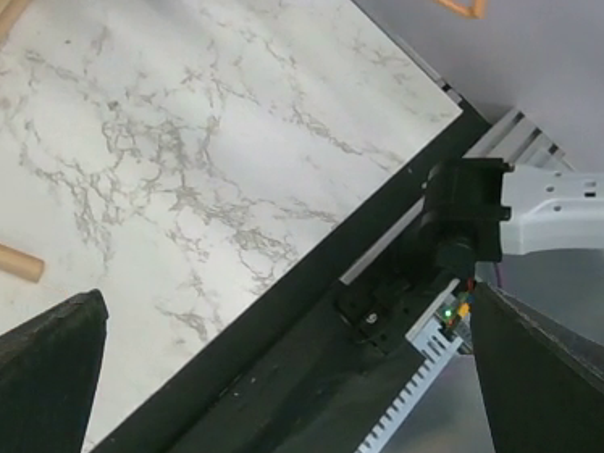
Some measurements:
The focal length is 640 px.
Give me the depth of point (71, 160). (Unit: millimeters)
558 mm
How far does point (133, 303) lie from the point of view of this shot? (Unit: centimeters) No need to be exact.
52 cm
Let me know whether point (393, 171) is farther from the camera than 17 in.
Yes
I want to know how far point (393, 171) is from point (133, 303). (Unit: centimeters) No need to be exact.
32 cm
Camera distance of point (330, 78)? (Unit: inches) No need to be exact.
28 in
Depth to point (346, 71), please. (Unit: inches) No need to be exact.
29 in
